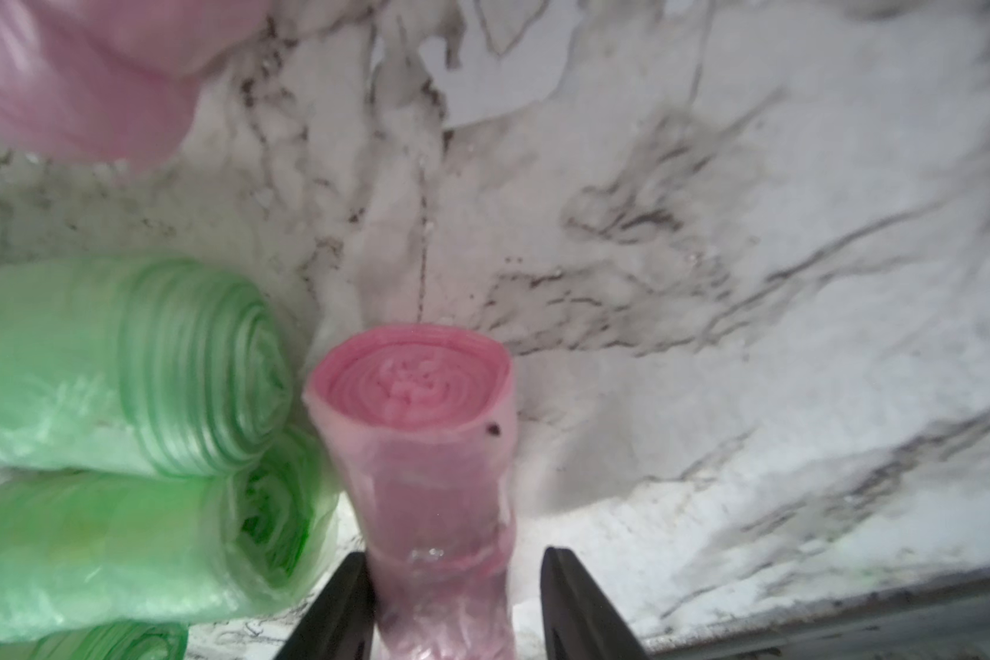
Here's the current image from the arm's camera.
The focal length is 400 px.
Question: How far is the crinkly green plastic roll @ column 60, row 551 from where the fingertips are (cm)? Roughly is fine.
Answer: 9

